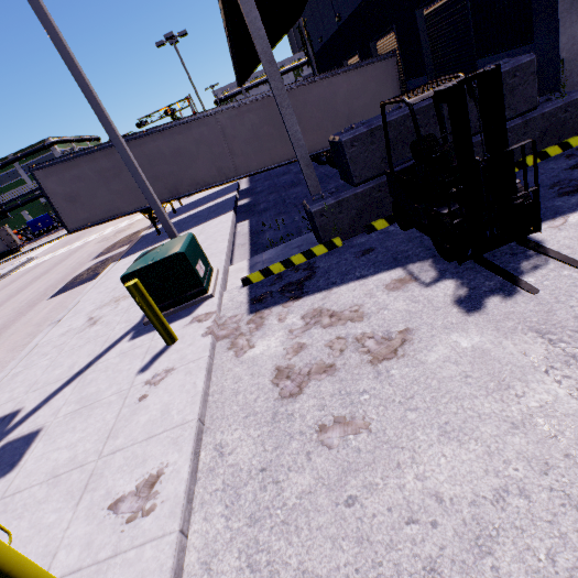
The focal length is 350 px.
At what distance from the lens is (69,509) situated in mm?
3594

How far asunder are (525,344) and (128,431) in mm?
4501

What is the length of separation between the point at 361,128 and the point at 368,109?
9.61 meters

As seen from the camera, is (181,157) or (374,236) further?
(181,157)

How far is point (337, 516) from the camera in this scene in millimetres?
2581

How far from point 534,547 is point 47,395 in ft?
22.7

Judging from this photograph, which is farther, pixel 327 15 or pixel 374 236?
pixel 327 15

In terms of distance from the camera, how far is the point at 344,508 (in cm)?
262

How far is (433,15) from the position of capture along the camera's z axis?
11.4 m

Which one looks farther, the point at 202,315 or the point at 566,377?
the point at 202,315

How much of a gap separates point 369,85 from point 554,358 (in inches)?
577

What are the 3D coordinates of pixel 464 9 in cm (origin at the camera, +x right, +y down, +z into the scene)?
(498, -790, 992)

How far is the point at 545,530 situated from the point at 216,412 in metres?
3.25

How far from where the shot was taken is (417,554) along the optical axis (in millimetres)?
2170

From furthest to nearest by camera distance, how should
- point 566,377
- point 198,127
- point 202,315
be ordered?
point 198,127 > point 202,315 > point 566,377

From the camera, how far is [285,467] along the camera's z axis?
10.3ft

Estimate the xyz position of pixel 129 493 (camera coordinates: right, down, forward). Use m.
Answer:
(-1.53, 1.98, 3.44)

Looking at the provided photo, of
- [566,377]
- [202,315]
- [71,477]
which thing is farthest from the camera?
[202,315]

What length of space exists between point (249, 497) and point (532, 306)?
11.1 feet

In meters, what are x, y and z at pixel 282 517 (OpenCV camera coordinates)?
(-0.05, 1.82, 2.75)

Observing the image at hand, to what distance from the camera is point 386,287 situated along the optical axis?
5.06m

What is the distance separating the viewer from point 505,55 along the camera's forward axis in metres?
8.79

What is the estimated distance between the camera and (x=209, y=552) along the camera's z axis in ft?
9.05
